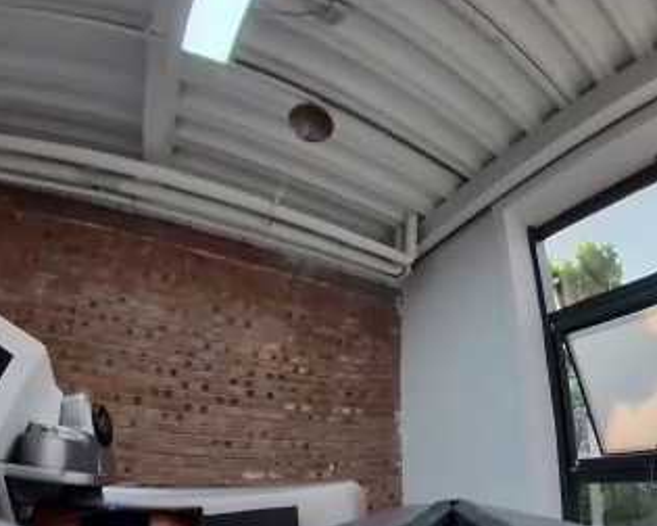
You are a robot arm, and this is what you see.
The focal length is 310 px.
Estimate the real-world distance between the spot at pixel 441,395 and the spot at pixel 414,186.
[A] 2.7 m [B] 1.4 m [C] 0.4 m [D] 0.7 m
[B] 1.4 m
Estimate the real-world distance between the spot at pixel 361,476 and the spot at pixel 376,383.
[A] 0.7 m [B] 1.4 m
[A] 0.7 m
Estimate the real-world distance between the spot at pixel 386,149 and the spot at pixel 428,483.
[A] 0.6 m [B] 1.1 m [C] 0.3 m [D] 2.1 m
[D] 2.1 m
